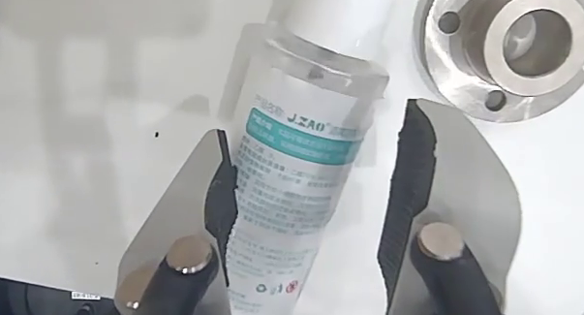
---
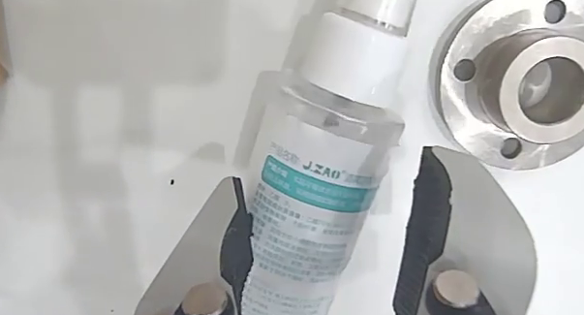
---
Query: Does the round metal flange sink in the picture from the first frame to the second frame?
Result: Yes
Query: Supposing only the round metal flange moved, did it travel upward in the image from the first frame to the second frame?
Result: No
